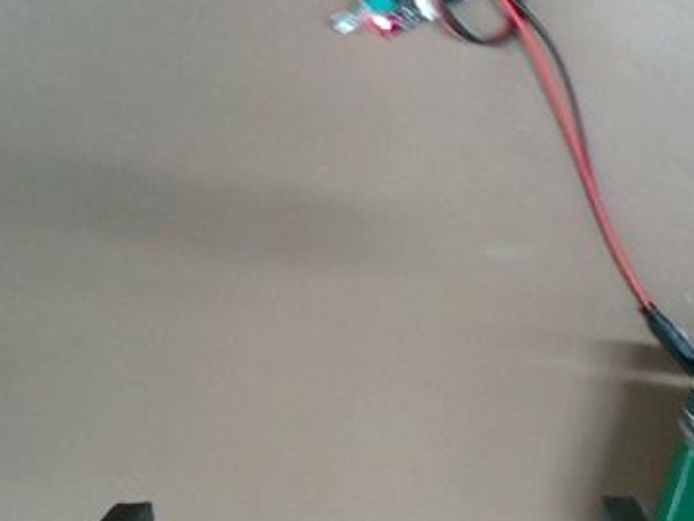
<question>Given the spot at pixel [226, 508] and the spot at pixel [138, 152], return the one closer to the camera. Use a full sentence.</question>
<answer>Out of the spot at pixel [226, 508] and the spot at pixel [138, 152], closest to the camera is the spot at pixel [138, 152].</answer>
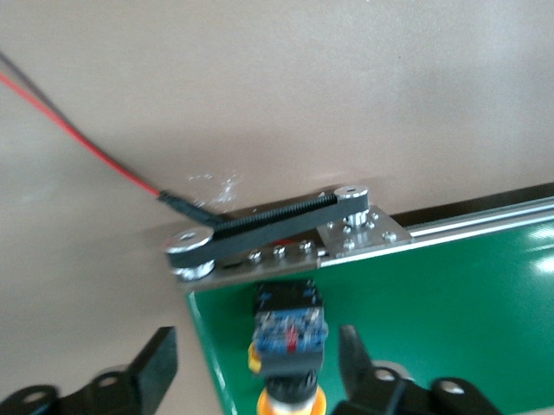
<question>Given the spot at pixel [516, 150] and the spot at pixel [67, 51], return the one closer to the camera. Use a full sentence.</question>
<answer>Out of the spot at pixel [516, 150] and the spot at pixel [67, 51], closest to the camera is the spot at pixel [67, 51].</answer>
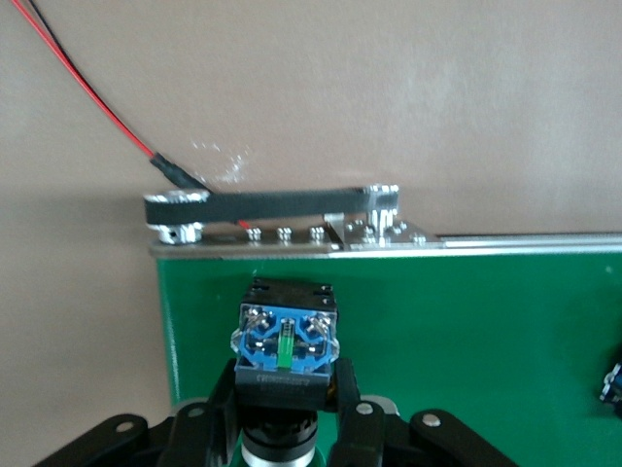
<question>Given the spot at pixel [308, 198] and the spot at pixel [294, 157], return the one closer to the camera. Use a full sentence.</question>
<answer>Out of the spot at pixel [308, 198] and the spot at pixel [294, 157], closest to the camera is the spot at pixel [308, 198].</answer>
